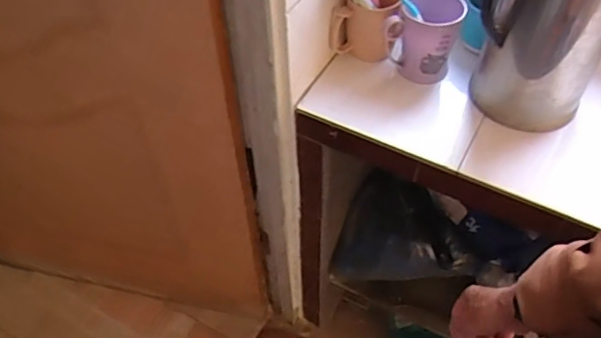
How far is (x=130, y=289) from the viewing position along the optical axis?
1367mm

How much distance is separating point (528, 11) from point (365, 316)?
2.917 ft

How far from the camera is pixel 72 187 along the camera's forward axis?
104.0cm

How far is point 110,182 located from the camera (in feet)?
3.292

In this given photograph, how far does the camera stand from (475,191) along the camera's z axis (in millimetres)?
698

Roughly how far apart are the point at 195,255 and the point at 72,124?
410 mm

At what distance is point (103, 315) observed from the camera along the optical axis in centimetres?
134.8

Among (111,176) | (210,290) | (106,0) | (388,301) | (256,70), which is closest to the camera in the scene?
(106,0)

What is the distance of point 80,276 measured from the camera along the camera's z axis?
1.391 metres

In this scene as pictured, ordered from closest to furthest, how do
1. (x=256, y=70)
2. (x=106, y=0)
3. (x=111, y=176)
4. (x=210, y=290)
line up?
(x=106, y=0) < (x=256, y=70) < (x=111, y=176) < (x=210, y=290)

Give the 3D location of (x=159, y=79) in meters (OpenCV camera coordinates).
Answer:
(-0.198, -0.127, 0.759)

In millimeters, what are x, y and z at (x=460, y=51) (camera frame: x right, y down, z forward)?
(252, -186, 830)

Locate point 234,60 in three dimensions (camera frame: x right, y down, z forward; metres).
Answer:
(-0.093, -0.155, 0.758)

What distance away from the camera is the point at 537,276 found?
1.673ft

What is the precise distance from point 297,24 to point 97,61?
28.7cm

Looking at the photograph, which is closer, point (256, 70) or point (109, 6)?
point (109, 6)

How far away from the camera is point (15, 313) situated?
4.471ft

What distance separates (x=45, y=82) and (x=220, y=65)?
0.296 metres

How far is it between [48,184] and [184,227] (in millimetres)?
271

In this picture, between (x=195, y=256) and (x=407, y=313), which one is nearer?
(x=407, y=313)

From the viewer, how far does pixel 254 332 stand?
4.272 ft

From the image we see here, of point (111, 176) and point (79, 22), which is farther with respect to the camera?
point (111, 176)

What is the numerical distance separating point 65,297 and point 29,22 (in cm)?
86.6
